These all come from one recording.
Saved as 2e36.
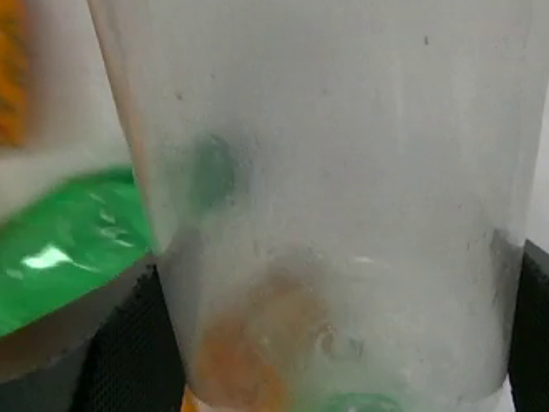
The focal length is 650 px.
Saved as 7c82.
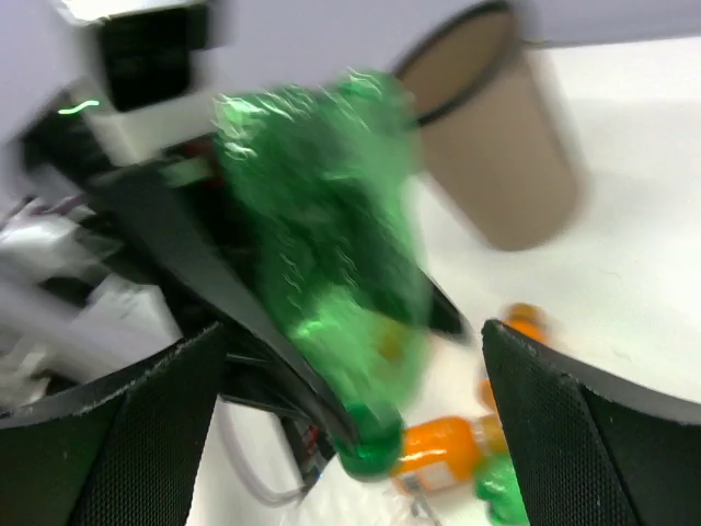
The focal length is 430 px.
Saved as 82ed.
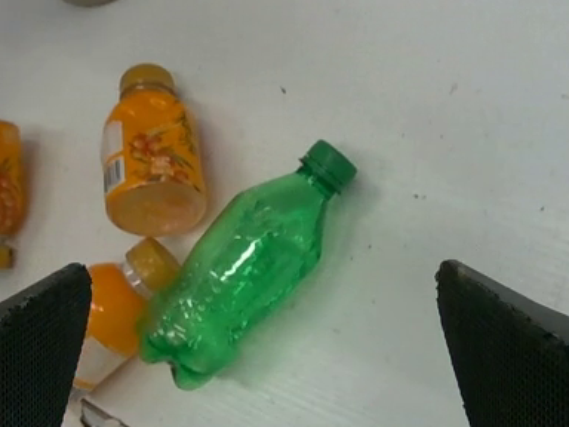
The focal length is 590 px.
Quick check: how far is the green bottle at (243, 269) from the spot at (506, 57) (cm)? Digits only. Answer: 19.2
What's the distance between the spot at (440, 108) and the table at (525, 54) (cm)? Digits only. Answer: 5.5
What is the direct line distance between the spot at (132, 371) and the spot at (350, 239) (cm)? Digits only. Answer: 17.2
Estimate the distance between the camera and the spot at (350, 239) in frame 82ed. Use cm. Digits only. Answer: 34.7
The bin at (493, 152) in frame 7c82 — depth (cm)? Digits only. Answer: 47.0
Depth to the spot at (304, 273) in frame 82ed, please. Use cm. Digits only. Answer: 33.1
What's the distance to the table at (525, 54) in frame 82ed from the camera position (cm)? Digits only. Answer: 32.9
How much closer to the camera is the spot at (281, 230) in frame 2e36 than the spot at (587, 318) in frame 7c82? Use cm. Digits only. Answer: 36.5
